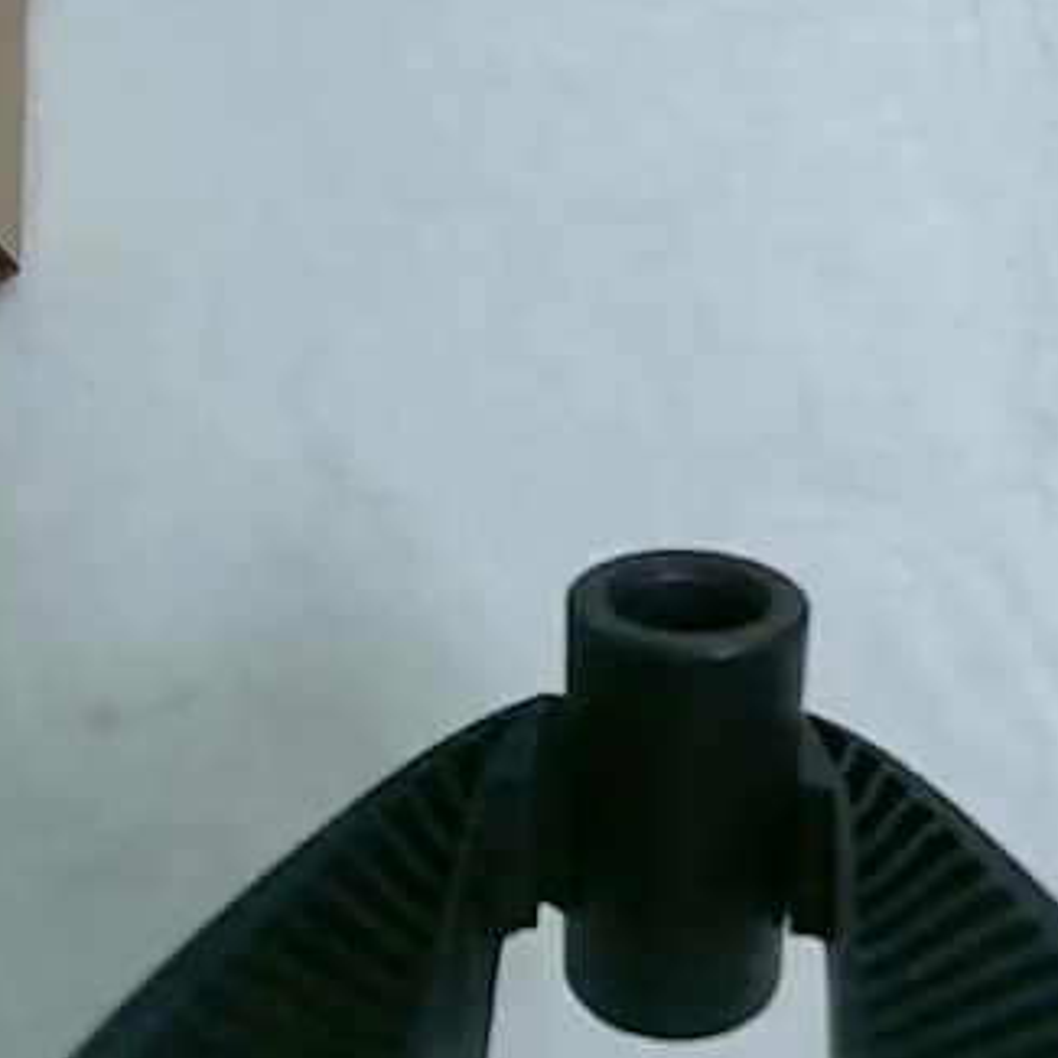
### What depth would a depth sensor at the camera report for the sleeve? Measure in cm. Return JSON.
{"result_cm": 11.9}

### how wide is the sleeve, more than 0.8 centimeters? Return JSON.
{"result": true}

### Length of the sleeve? Measure in cm. Return JSON.
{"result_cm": 4.4}

